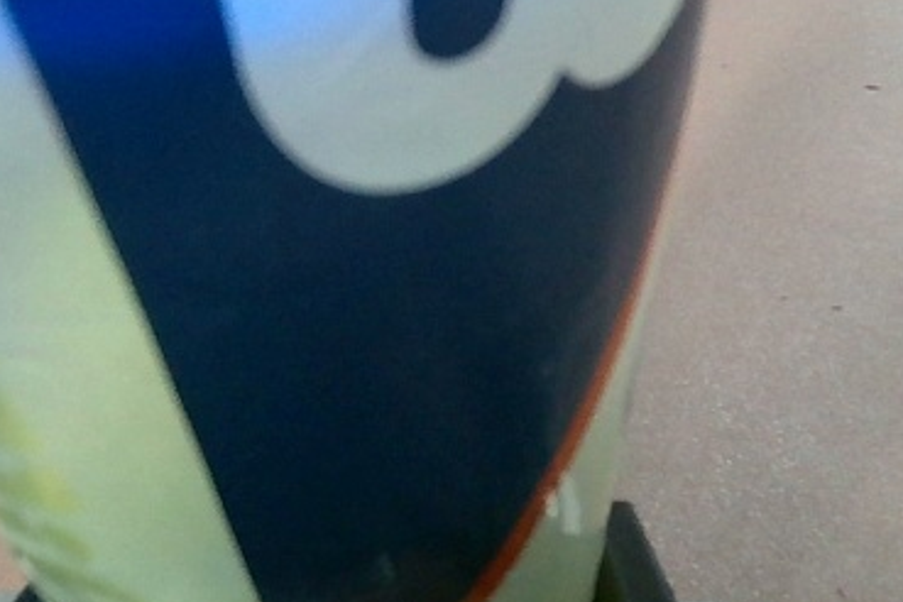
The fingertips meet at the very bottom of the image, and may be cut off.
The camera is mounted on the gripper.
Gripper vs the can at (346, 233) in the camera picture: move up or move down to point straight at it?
Up
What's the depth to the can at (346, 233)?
About 2.3 inches
